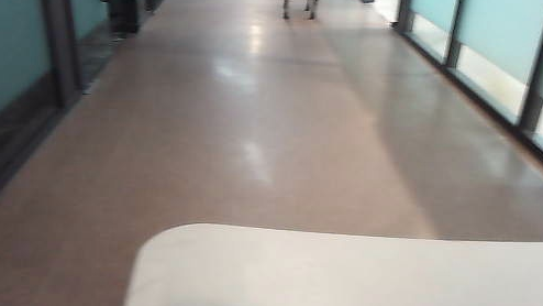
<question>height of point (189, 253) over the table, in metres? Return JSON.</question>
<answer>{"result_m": 0.000}</answer>
